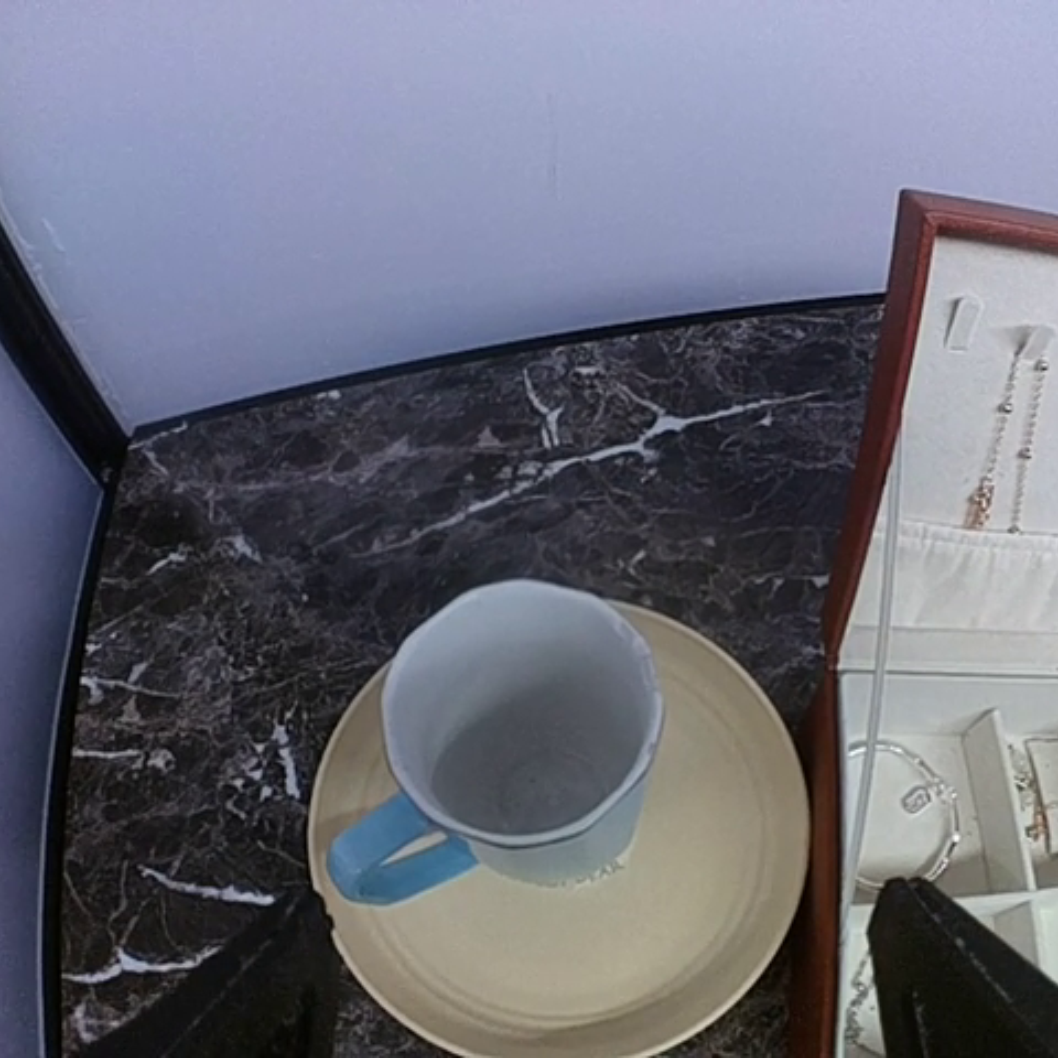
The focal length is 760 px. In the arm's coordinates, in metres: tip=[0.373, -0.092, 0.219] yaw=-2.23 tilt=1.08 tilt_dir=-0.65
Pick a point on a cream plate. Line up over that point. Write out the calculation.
Cream plate: pixel (620, 964)
Spot straight below the gripper: (619, 1000)
Offset right in the image ≈ 0.001 m
Offset up in the image ≈ 0.015 m
Image right, in the arm's axes = (cos(yaw), sin(yaw)) = (cos(-2.23), sin(-2.23)) = (-0.612, -0.790)
Image up, in the arm's axes = (-sin(yaw), cos(yaw)) = (0.790, -0.612)
Move = offset right * image right + offset up * image up = 0.001 * (-0.612, -0.790) + 0.015 * (0.790, -0.612) = (0.011, -0.010) m
Target = tip + move = (0.373, -0.092) + (0.011, -0.010) = (0.384, -0.102) m
Distance to move = sqrt(0.011^2 + (-0.010)^2) = 0.015 m
Lined up before moving (within 0.02 m)? 0.015 < 0.02, so yes
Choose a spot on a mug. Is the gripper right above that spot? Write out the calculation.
Mug: pixel (523, 699)
Spot straight below the gripper: (619, 1000)
Offset right in the image ≈ -0.031 m
Offset up in the image ≈ 0.102 m
Image right, in the arm's axes = (cos(yaw), sin(yaw)) = (cos(-2.23), sin(-2.23)) = (-0.612, -0.790)
Image up, in the arm's axes = (-sin(yaw), cos(yaw)) = (0.790, -0.612)
Move = offset right * image right + offset up * image up = -0.031 * (-0.612, -0.790) + 0.102 * (0.790, -0.612) = (0.100, -0.038) m
Target = tip + move = (0.373, -0.092) + (0.100, -0.038) = (0.473, -0.130) m
Distance to move = sqrt(0.100^2 + (-0.038)^2) = 0.107 m
Lined up (within 0.02 m)? 0.107 >= 0.02, so no
